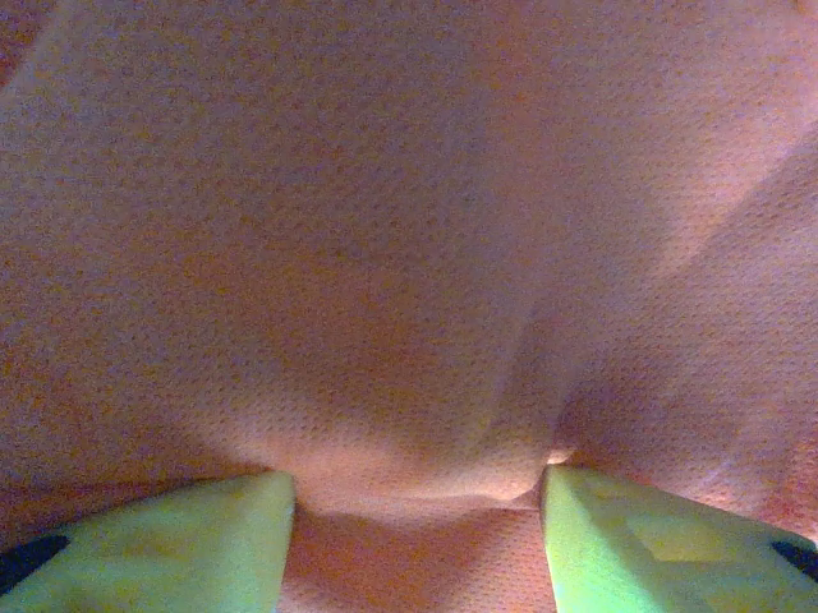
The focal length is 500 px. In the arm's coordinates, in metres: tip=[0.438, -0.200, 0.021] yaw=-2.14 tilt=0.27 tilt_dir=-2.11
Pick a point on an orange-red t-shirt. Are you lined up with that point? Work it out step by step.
Orange-red t-shirt: at (409, 254)
Where the gripper would land: (415, 488)
Offset right in the image ≈ -0.001 m
Offset up in the image ≈ 0.046 m
Image right, in the arm's axes = (cos(yaw), sin(yaw)) = (cos(-2.14), sin(-2.14)) = (-0.539, -0.842)
Image up, in the arm's axes = (-sin(yaw), cos(yaw)) = (0.842, -0.539)
Move = offset right * image right + offset up * image up = -0.001 * (-0.539, -0.842) + 0.046 * (0.842, -0.539) = (0.039, -0.024) m
New position = tip + move = (0.438, -0.200) + (0.039, -0.024) = (0.477, -0.224) m
Distance to move = sqrt(0.039^2 + (-0.024)^2) = 0.046 m
Lined up (within 0.02 m)? 0.046 >= 0.02, so no
